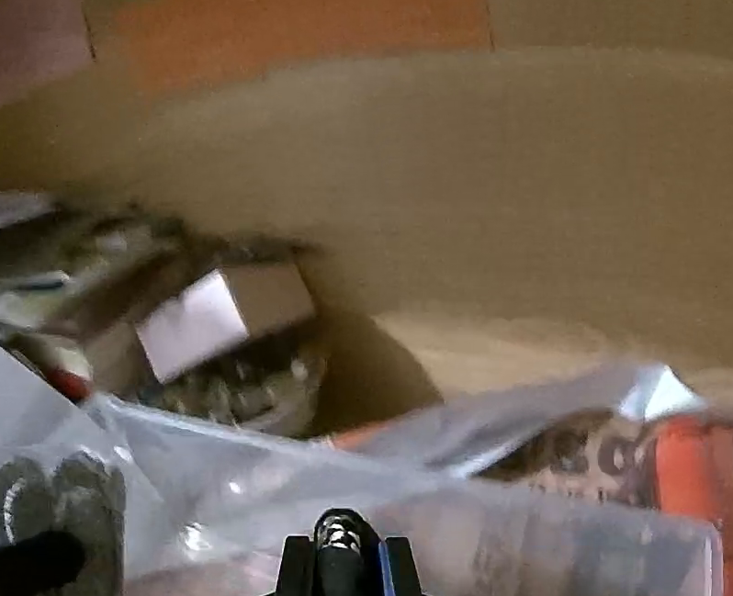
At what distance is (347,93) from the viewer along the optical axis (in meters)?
0.269

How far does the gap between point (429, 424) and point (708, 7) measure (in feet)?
0.762

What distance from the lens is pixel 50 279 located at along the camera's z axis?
270 millimetres

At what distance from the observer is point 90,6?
0.290 m

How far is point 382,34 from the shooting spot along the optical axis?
9.77 inches

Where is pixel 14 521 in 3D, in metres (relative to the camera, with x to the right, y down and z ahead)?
(-0.109, 0.063, 0.140)

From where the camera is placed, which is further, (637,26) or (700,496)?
(700,496)

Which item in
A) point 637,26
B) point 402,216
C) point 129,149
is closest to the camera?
point 637,26

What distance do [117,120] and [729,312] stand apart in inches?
14.25

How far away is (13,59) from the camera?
1.076ft

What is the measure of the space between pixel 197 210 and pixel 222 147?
0.047 meters

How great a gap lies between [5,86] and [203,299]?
0.259m

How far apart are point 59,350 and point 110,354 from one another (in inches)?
1.17

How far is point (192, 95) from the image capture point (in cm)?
30.0

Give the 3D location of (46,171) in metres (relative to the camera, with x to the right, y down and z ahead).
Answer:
(-0.231, -0.105, 0.367)

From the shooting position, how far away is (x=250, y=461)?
207 mm

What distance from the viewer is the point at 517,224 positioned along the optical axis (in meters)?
0.267

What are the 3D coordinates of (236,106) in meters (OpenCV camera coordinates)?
(-0.068, -0.107, 0.294)

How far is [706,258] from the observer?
23.3 cm

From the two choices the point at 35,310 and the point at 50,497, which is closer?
the point at 50,497

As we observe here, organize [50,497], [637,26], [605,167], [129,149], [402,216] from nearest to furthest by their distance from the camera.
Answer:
[50,497]
[637,26]
[605,167]
[402,216]
[129,149]

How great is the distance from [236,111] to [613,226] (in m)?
0.201
